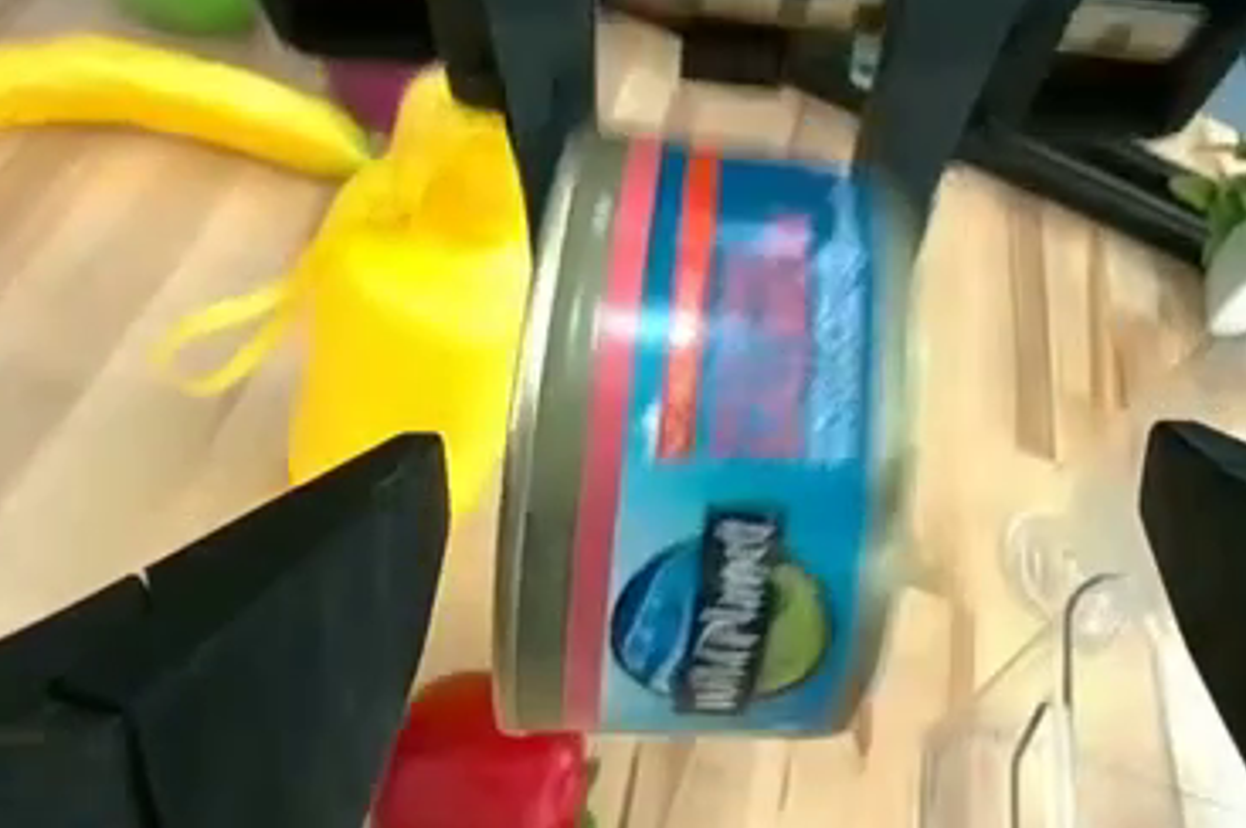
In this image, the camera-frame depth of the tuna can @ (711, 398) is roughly 0.121 m.
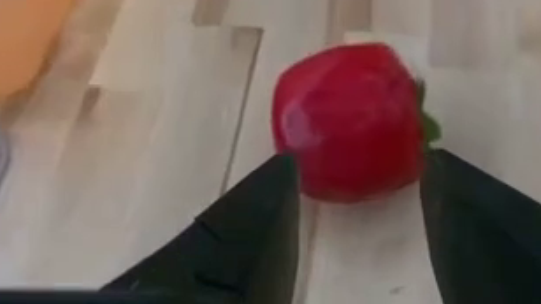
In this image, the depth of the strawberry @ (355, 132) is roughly 0.203 m.
